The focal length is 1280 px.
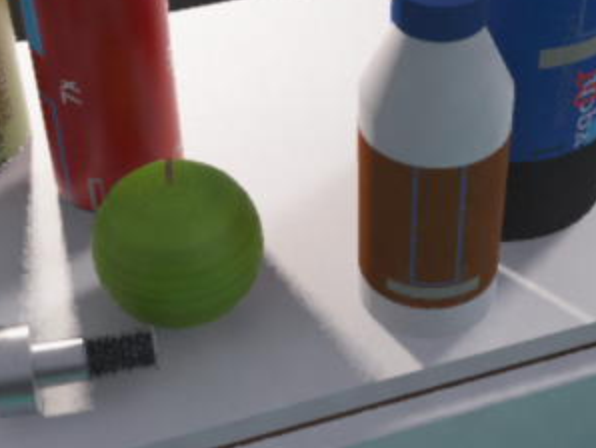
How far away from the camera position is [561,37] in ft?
1.402

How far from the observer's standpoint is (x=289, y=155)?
53.2 cm

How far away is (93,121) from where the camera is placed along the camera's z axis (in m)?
0.471

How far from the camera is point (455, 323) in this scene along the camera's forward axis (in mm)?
452

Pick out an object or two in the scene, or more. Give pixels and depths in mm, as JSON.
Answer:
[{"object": "bolt", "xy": [55, 363], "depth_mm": 425}, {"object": "can", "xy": [95, 19], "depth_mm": 441}, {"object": "bottle", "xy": [433, 153], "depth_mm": 398}]
